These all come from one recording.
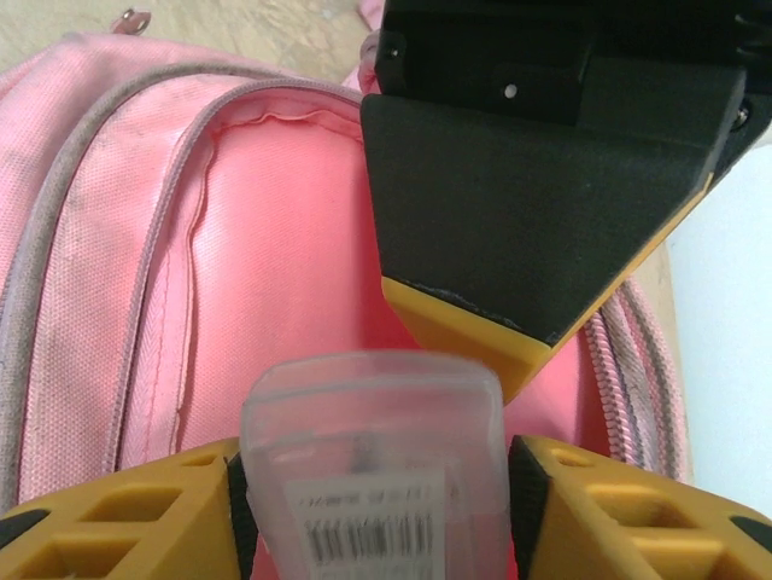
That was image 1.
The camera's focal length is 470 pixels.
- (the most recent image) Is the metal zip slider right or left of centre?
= left
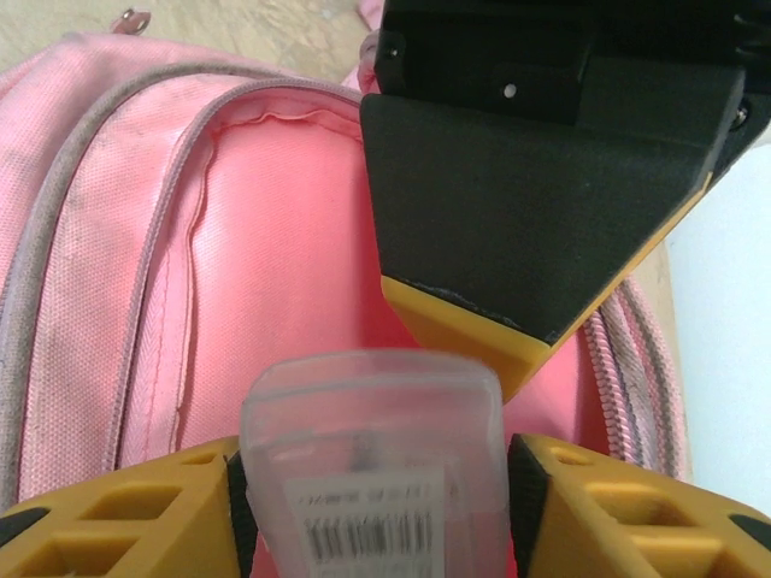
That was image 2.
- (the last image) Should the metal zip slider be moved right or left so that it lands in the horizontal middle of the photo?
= right
